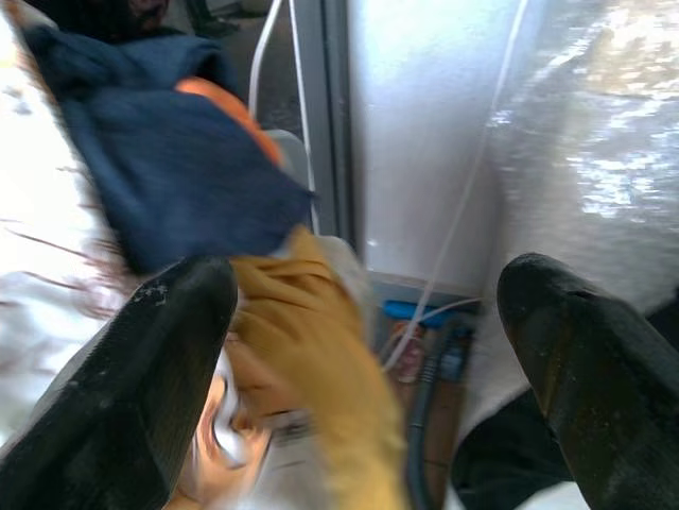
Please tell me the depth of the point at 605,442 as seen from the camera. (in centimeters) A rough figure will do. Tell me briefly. In this image, the depth of the point at 605,442 is roughly 7 centimeters.
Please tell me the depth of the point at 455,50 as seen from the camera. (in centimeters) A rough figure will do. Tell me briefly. In this image, the depth of the point at 455,50 is roughly 74 centimeters.
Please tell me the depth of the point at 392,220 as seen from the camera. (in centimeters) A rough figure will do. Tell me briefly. In this image, the depth of the point at 392,220 is roughly 96 centimeters.
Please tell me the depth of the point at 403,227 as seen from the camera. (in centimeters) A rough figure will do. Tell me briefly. In this image, the depth of the point at 403,227 is roughly 96 centimeters.
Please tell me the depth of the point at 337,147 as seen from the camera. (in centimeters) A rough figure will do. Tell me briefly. In this image, the depth of the point at 337,147 is roughly 86 centimeters.
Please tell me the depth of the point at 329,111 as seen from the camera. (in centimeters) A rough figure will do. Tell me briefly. In this image, the depth of the point at 329,111 is roughly 82 centimeters.
